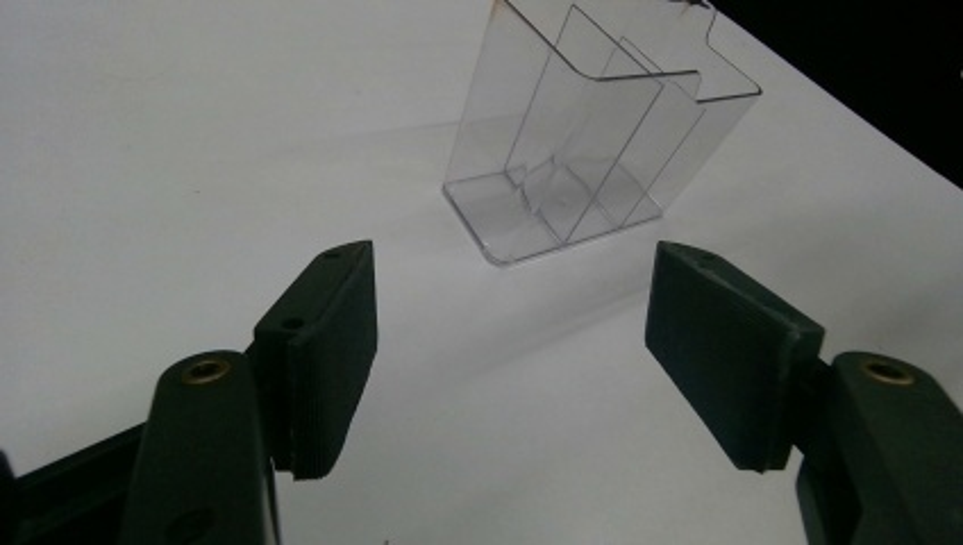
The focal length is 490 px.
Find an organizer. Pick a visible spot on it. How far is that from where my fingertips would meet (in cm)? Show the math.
Where the fingertips would meet: at (525, 281), depth: about 11.2 cm
Organizer: at (603, 110), depth: about 17.3 cm
Forward = object depth - fingertip depth = 17.3 - 11.2 = 6.1 cm
Right of the fingertips: about 3.3 cm
Down from the fingertips: about -5.9 cm
Distance = sqrt(forward^2 + right^2 + down^2) = sqrt(6.1^2 + 3.3^2 + (-5.9)^2) = 9.1 cm
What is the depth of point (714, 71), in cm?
24.4
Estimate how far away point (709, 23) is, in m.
0.245
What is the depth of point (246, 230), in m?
0.212
